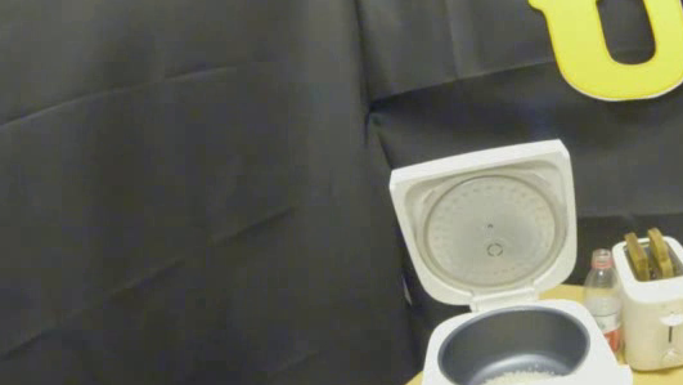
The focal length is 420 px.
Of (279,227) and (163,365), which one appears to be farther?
(279,227)

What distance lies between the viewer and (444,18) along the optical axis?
40.09 inches

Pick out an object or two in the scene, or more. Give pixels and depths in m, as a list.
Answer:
- bottle (603, 300): 0.530 m

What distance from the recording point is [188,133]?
0.888 meters

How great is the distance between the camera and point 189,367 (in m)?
0.808

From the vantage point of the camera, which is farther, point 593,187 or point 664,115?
point 593,187

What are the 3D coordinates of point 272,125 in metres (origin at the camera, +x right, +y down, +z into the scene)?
(-0.182, -0.191, 1.031)

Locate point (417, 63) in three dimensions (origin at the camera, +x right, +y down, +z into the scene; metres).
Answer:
(0.199, -0.421, 1.116)

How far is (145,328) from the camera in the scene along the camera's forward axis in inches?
30.17

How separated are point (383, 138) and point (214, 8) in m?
0.683

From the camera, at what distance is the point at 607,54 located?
0.715 m

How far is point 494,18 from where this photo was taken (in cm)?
90.8

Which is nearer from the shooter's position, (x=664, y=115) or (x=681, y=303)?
(x=681, y=303)

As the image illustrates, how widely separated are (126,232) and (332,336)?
2.023 ft

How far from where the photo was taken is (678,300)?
0.435m

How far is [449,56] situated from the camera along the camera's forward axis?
103.5cm

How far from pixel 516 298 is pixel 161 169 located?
76.2 centimetres

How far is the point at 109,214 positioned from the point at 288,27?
717 millimetres
